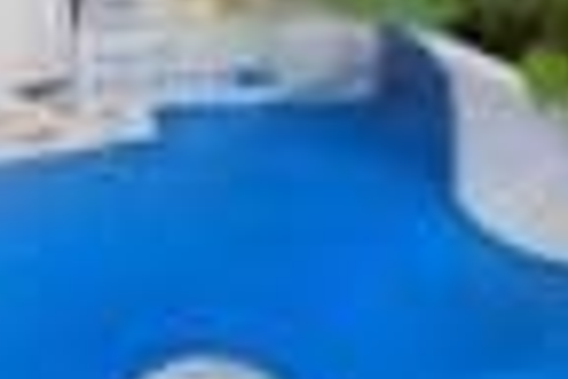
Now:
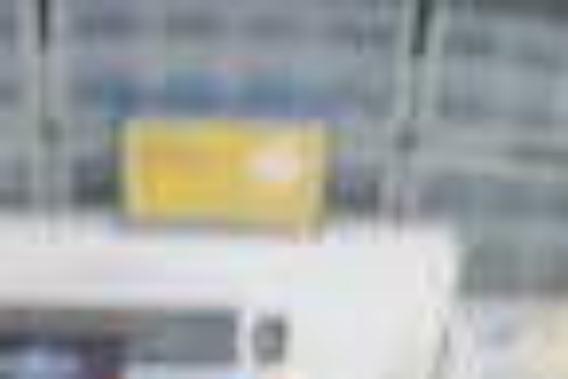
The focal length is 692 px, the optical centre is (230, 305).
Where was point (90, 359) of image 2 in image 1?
out of view
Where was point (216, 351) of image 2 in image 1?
out of view
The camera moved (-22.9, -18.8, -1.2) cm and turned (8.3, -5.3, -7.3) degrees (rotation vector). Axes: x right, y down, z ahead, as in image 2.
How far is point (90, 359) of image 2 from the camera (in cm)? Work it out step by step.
In image 1: out of view, so can't triangulate
Estimated depth ≈ 52.4 cm
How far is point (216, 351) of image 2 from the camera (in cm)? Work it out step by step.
In image 1: out of view, so can't triangulate
Estimated depth ≈ 56.1 cm
